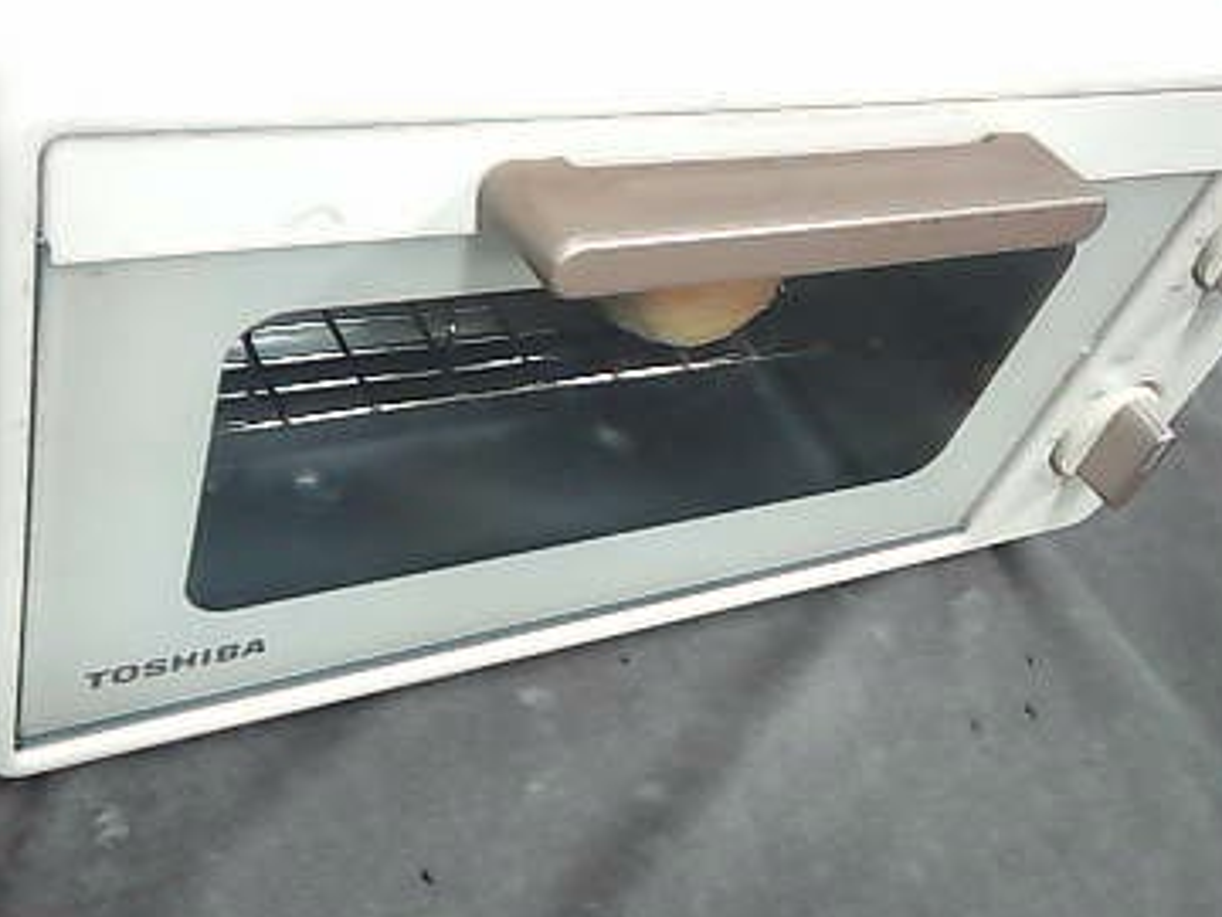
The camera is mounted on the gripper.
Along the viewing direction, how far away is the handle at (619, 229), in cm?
27
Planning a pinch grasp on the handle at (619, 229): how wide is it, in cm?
2
